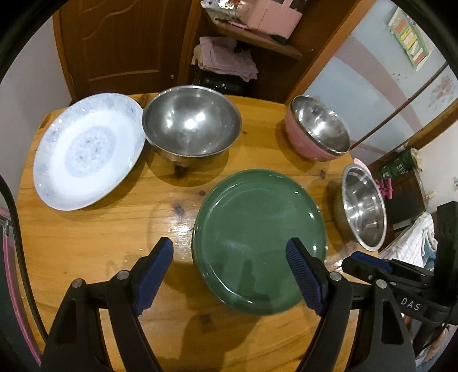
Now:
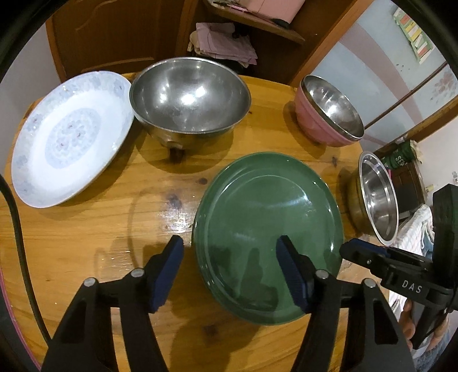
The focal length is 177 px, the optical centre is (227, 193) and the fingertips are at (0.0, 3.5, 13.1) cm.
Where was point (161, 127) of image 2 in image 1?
[167, 151]
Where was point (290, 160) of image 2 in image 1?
[278, 175]
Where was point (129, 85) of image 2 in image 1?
[140, 109]
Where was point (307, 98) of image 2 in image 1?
[295, 118]
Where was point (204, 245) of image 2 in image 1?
[202, 246]
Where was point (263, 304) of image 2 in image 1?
[258, 300]
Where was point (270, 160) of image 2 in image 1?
[259, 175]
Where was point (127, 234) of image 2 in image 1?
[139, 234]
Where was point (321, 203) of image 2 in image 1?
[306, 213]
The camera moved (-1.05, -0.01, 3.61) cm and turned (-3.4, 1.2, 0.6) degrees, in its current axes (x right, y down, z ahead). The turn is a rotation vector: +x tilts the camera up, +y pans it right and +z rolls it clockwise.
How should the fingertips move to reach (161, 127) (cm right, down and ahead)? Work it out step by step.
Match in image 1: (167, 151)
Lens distortion: too large to triangulate
Depth by eye ≈ 11.4 cm
Right of the camera ≈ -4.8 cm
Down from the camera ≈ -4.7 cm
Offset = (right, down, depth) − fingertips = (-4.8, -4.7, 11.4) − (0.0, 3.5, 13.1) = (-4.8, -8.2, -1.7) cm
Would the fingertips close on that exact spot? no
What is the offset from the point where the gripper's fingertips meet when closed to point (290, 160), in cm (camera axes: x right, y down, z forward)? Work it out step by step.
Match in image 1: (278, 175)
Lens distortion: too large to triangulate
Depth by eye ≈ 18.8 cm
Right of the camera ≈ 7.0 cm
Down from the camera ≈ -3.8 cm
Offset = (right, down, depth) − fingertips = (7.0, -3.8, 18.8) − (0.0, 3.5, 13.1) = (7.0, -7.3, 5.7) cm
Would the fingertips close on that exact spot? no
